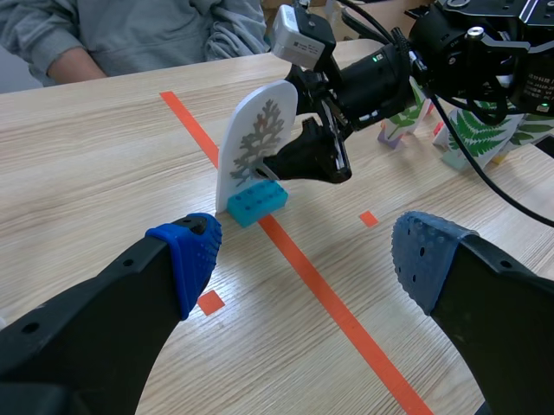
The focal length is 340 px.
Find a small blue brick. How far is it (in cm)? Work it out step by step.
Pixel: (266, 196)
Edge pixels: (232, 215), (281, 187)
Size in pixels = sqrt((281 - 232)^2 + (215 - 187)^2) = 56 px
Real size: about 6.7 cm
Distance from the camera = focal length * real size / size in pixels = 340 * 6.7 / 56 = 40.7 cm
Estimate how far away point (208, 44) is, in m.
0.72
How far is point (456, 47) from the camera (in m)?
0.25
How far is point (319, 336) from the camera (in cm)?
31.7
